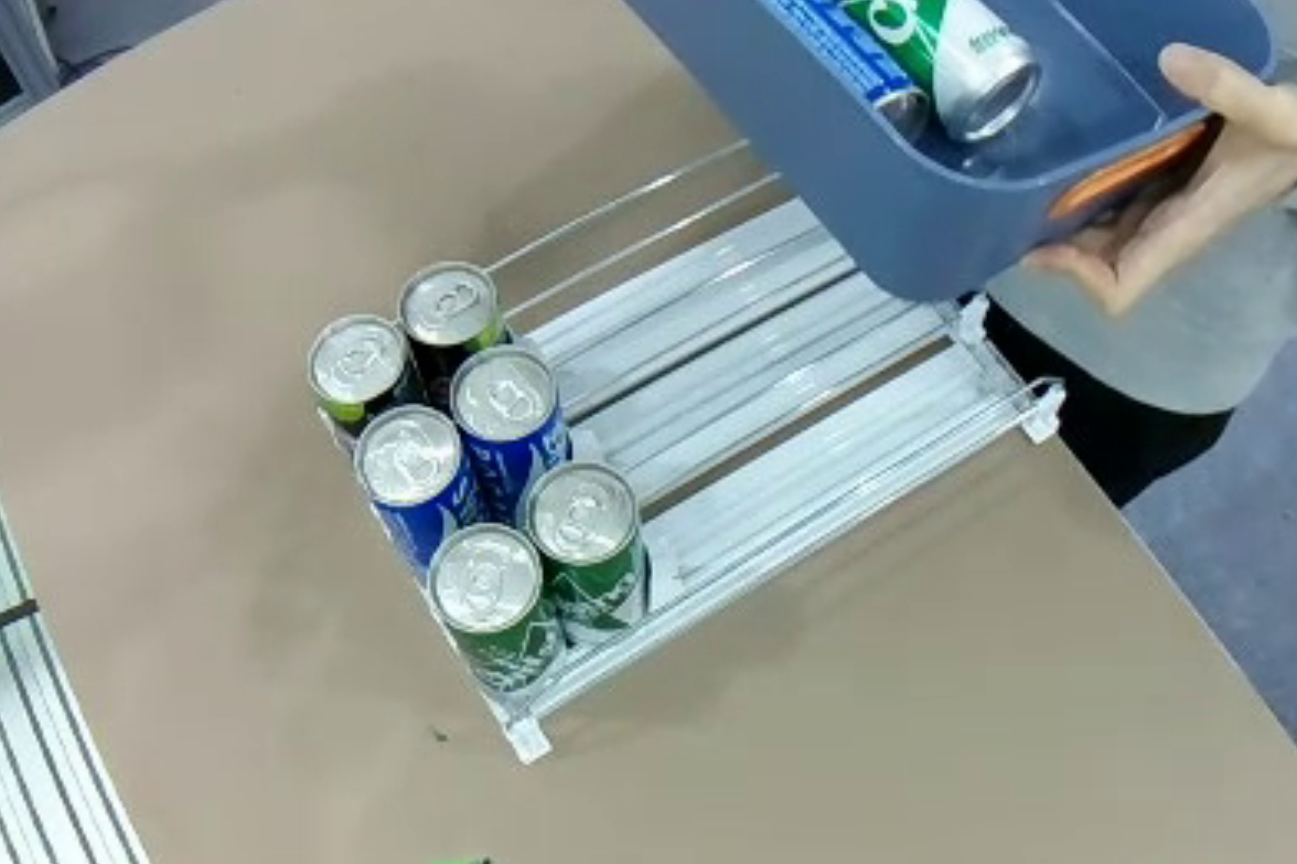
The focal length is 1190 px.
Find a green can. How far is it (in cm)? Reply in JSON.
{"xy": [981, 74], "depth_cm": 44.2}
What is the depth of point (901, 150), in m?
0.398
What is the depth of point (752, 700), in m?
0.654
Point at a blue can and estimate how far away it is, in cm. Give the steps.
Location: (408, 461)
Endpoints: (373, 508), (468, 460)
Span in the image = sqrt((468 - 373)**2 + (508 - 460)**2) = 106 px
Actual span ~ 5.0 cm
Depth = focal length * actual span / span in the image = 1190 * 5.0 / 106 = 56.1 cm
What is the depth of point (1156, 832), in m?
0.647
